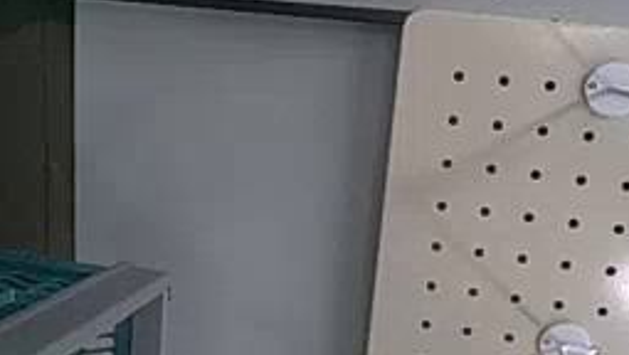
the spot at x=331, y=3 depth value: 377 millimeters.
the spot at x=548, y=247 distance from viewpoint: 342 millimeters.
the spot at x=228, y=176 range from camera: 419 millimeters.
distance from camera to the spot at x=223, y=334: 447 millimeters.
the spot at x=556, y=181 observed depth: 333 millimeters.
